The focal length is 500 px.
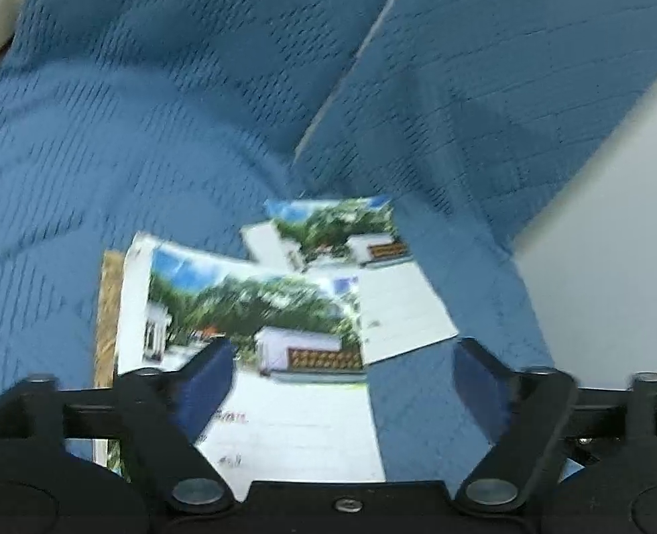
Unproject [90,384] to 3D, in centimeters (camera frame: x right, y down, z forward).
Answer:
(-17.9, 9.0, 34.3)

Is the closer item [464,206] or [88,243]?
[88,243]

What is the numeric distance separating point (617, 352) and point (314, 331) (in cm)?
50.9

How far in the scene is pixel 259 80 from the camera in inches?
20.46

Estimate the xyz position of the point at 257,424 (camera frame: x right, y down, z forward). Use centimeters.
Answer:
(-5.2, 11.4, 34.9)

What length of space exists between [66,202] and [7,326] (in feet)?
0.44

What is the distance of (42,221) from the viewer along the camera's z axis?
0.39 metres

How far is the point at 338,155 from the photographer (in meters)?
0.56

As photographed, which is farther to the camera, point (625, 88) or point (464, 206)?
point (464, 206)

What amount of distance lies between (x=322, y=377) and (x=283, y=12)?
0.35 meters

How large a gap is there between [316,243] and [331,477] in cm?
26.8

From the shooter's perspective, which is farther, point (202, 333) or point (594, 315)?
point (594, 315)

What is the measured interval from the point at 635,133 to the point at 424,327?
0.46 m

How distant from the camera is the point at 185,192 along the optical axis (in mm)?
495

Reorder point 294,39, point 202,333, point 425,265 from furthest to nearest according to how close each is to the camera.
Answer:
point 425,265 > point 294,39 > point 202,333

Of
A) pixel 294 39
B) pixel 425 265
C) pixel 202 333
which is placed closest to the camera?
pixel 202 333

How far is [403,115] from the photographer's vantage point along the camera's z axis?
52.8cm

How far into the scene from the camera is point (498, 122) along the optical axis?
0.54 metres

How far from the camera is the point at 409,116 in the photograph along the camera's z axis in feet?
1.74

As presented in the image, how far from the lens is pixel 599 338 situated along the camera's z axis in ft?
2.26

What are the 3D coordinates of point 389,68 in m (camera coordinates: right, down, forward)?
(0.062, -0.202, 0.484)

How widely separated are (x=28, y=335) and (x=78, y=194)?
0.490 feet

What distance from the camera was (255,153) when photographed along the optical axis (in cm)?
57.0
